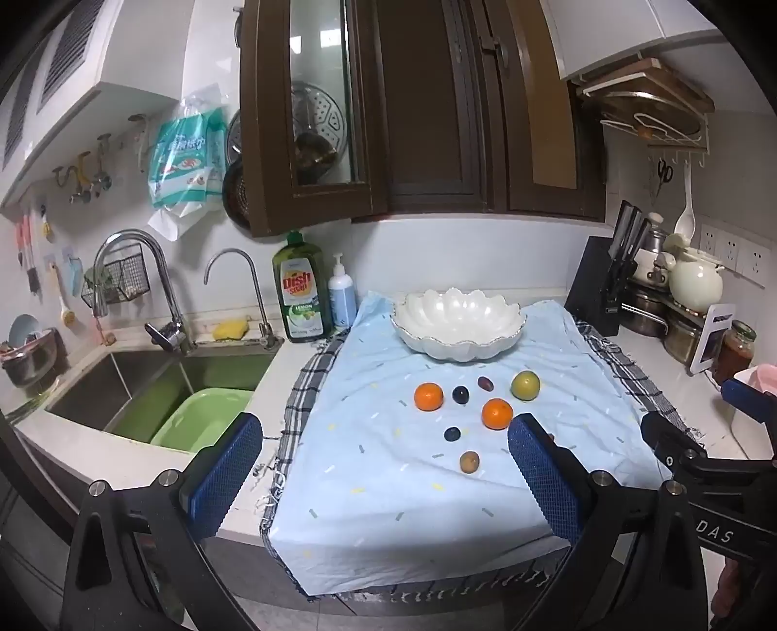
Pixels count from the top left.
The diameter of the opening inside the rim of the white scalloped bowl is 27 centimeters.
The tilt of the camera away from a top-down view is 67°.
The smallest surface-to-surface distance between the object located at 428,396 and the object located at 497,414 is 7 centimeters.
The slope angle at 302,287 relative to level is 90°.
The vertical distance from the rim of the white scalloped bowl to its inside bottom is 6 centimeters.
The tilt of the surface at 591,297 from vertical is 2°.
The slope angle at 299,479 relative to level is 0°.
